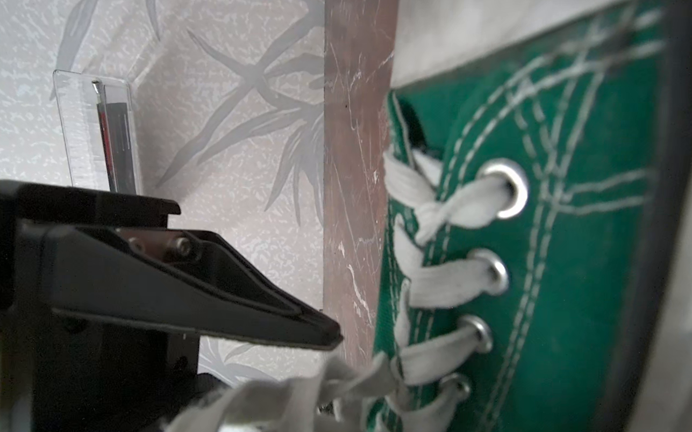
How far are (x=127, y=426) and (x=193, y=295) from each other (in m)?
0.06

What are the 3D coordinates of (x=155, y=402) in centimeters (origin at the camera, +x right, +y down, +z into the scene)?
(-7.2, 6.6, 13.1)

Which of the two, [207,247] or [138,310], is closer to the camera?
[138,310]

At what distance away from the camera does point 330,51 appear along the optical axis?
0.54 meters

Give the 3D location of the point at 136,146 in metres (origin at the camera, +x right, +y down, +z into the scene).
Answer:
(-0.368, -0.110, 0.661)

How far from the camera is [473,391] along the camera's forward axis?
0.08 m

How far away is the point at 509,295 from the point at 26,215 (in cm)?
13.4

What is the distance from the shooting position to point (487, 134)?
0.06m

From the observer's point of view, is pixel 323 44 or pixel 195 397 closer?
pixel 195 397

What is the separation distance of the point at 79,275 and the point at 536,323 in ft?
0.36

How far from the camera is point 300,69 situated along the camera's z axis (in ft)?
2.21

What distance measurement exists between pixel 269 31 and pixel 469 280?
0.67 meters

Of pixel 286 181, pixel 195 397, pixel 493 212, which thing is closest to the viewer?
pixel 493 212

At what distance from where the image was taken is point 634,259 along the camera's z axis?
0.05 meters

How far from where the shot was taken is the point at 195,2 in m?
0.63

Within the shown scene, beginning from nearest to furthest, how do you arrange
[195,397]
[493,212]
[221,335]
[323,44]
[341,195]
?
[493,212] < [221,335] < [195,397] < [341,195] < [323,44]

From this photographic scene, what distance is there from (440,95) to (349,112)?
33.4cm

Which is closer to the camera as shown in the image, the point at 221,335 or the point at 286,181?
the point at 221,335

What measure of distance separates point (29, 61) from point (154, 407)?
2.334 feet

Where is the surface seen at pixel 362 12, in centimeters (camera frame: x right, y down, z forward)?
(1.4, -16.2, 33.3)

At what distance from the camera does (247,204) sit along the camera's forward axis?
71.7 cm

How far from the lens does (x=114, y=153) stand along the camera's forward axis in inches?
22.51

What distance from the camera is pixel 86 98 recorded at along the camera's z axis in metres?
0.53
